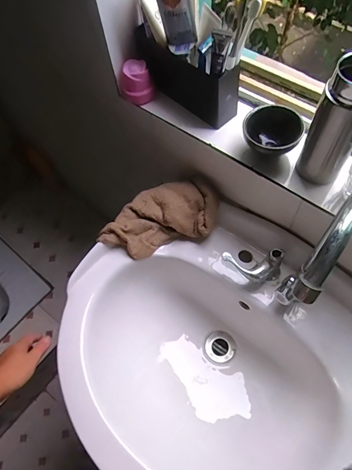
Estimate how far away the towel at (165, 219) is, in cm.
65.0
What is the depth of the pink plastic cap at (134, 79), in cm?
61.3
